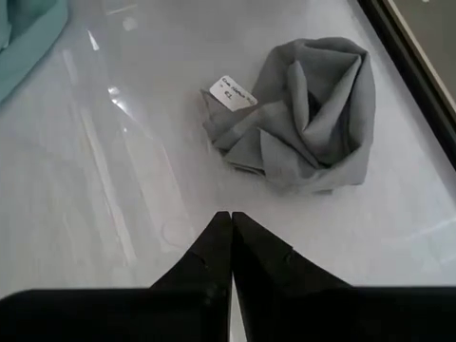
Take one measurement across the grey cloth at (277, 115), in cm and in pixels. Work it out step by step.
True size ≈ 16.0 cm
Edge pixels: (209, 118), (373, 113)
Apparent size = √((373 − 209)² + (118 − 113)²) = 164 px
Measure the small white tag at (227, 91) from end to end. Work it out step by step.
True size ≈ 4.4 cm
Edge pixels: (217, 83), (246, 106)
Apparent size = √((246 − 217)² + (106 − 83)²) = 37 px
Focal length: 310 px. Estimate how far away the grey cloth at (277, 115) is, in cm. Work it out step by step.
Distance = focal length × true size ÷ apparent size = 310 × 16.0 ÷ 164 = 30.2 cm
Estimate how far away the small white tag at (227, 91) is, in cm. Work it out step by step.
Distance = focal length × true size ÷ apparent size = 310 × 4.4 ÷ 37 = 36.9 cm
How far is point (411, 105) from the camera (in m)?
0.360
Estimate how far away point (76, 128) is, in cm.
35.5
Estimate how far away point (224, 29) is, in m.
0.387
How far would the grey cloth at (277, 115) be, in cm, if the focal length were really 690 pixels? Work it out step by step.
Distance = focal length × true size ÷ apparent size = 690 × 16.0 ÷ 164 = 67.3 cm
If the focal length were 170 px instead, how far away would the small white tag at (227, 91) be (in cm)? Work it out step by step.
Distance = focal length × true size ÷ apparent size = 170 × 4.4 ÷ 37 = 20.2 cm
